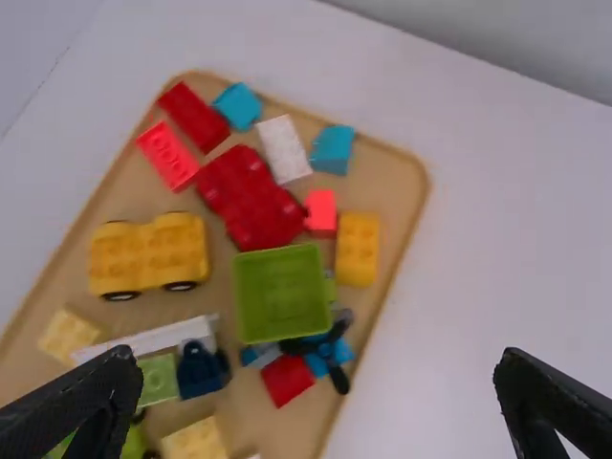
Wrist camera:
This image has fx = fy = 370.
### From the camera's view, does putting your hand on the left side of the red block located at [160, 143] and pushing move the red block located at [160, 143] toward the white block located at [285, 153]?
yes

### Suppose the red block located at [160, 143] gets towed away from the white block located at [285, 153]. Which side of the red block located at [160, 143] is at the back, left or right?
right

